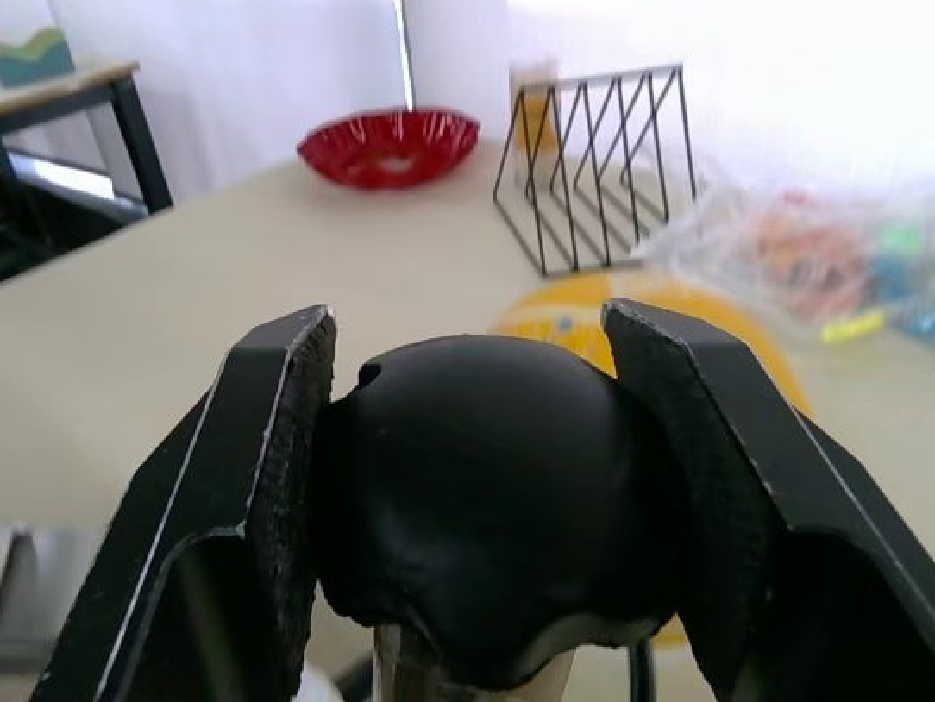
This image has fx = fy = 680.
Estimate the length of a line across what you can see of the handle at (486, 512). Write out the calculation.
True span ≈ 4.0 cm
Opposite edges: (318, 512), (687, 512)
Span in pixels = 687 - 318 = 369 px
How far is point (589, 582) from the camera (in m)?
0.063
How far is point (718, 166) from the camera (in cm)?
76.7
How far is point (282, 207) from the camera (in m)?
0.853
